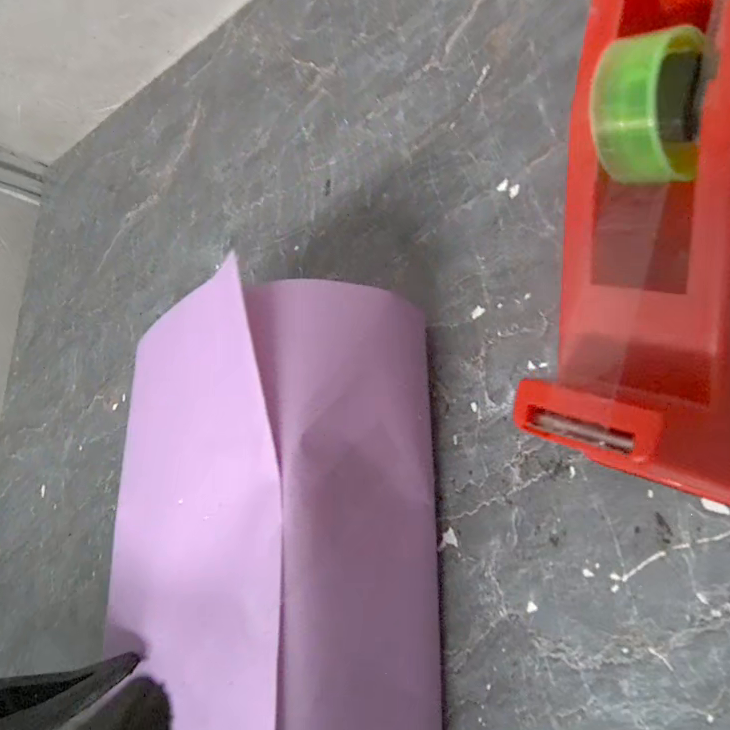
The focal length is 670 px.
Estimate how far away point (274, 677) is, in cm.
21.0
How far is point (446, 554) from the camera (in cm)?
27.7
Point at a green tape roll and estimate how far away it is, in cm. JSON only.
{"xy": [646, 103], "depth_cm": 17.0}
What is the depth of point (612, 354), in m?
0.178
